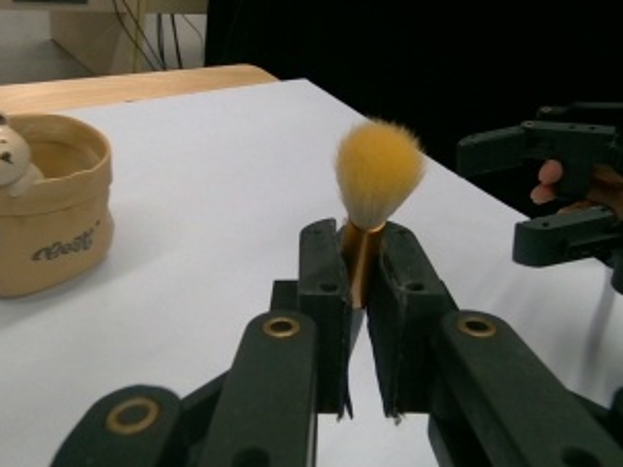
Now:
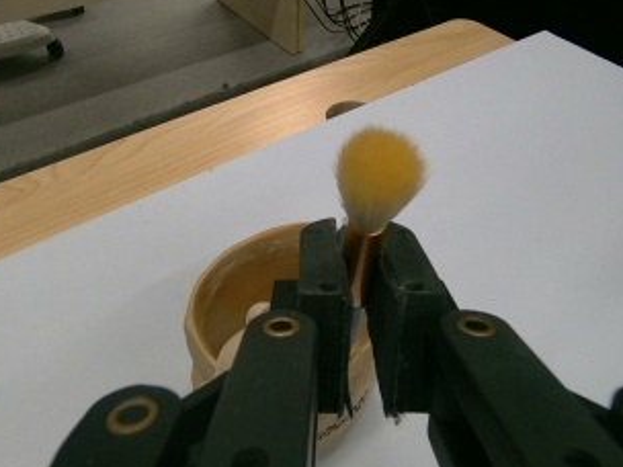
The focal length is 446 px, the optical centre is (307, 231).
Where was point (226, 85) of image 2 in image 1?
hidden
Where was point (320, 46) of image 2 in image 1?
hidden
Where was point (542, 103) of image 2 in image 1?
[288, 119]
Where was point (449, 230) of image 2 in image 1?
[197, 179]
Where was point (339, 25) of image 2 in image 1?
hidden
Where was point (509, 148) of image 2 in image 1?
[256, 140]
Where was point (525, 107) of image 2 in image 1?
[276, 120]
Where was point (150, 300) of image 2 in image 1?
out of view
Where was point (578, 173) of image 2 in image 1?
[301, 159]
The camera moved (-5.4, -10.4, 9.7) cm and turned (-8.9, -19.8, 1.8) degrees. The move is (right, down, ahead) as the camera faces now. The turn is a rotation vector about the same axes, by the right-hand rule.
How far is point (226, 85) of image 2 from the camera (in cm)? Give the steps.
Match in image 1: hidden, so can't triangulate
Estimated depth ≈ 146.6 cm
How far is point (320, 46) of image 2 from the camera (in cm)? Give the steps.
Match in image 1: hidden, so can't triangulate
Estimated depth ≈ 164.3 cm
